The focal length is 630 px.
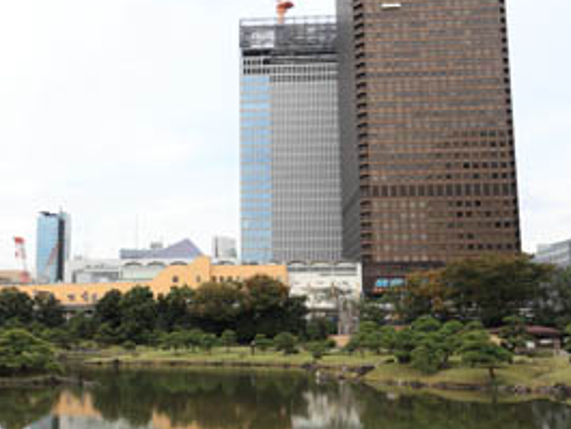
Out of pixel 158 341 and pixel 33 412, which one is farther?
pixel 158 341

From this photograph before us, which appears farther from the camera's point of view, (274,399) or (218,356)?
(218,356)

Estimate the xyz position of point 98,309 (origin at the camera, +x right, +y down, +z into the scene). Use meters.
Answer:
(-22.21, 11.34, 71.75)

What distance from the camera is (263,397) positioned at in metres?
38.1

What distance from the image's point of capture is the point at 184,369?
179 feet

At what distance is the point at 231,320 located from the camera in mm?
72195

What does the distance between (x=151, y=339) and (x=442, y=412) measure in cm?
4008

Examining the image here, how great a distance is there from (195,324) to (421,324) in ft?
98.5

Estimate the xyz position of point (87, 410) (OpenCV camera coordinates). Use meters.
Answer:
(-10.10, 10.02, 30.68)

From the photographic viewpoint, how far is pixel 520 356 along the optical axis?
2063 inches

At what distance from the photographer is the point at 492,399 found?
1491 inches

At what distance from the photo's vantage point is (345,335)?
8035 cm

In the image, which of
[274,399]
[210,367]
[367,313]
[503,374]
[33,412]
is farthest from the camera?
[367,313]

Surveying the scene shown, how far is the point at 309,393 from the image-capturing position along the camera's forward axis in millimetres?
40090

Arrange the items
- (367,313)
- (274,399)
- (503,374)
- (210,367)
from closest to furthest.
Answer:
(274,399) < (503,374) < (210,367) < (367,313)

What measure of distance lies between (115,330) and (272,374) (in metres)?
22.1

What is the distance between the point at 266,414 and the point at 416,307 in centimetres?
4793

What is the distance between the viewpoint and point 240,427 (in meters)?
28.1

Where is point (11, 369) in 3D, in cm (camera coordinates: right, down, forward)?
(-1918, 1096, 4168)

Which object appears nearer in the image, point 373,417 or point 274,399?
point 373,417

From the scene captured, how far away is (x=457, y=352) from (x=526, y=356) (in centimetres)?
1235

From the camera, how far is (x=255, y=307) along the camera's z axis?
236ft

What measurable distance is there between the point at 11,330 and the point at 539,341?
5134 cm
